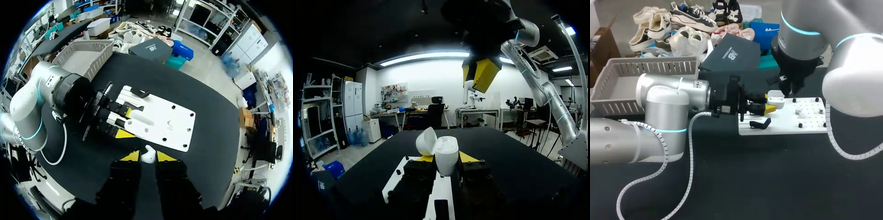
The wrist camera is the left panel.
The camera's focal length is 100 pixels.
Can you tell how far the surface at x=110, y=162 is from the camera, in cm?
27.2 centimetres
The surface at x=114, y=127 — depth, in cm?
17.0 centimetres
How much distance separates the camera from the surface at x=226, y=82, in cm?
160.4 centimetres
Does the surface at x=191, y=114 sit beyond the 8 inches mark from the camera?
Yes
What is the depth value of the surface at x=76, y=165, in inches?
9.6 inches
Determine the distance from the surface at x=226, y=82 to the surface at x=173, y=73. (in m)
2.156 metres
